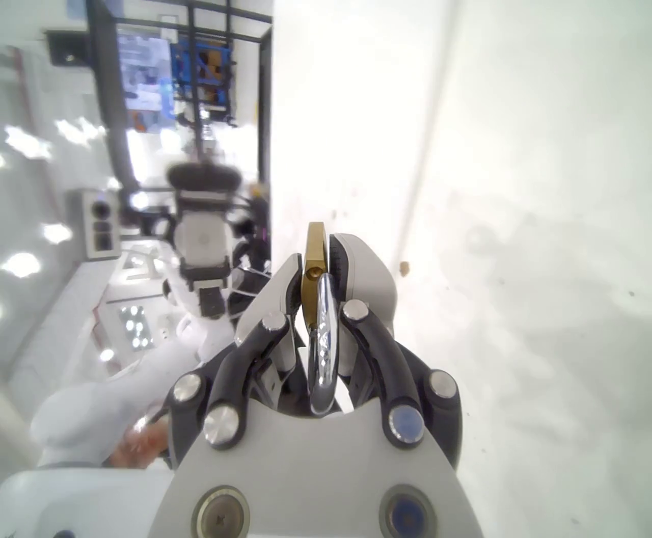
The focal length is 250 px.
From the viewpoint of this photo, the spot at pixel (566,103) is 94 millimetres away.
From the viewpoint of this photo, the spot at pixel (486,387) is 146 millimetres away.
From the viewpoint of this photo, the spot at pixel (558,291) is 107 millimetres away.
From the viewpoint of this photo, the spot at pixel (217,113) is 3148 millimetres away.
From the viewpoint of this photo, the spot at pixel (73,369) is 3511 millimetres away.
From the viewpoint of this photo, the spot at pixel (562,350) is 107 millimetres away.
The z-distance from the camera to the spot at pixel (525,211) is 117 millimetres.
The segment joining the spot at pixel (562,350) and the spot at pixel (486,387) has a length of 54 millimetres.
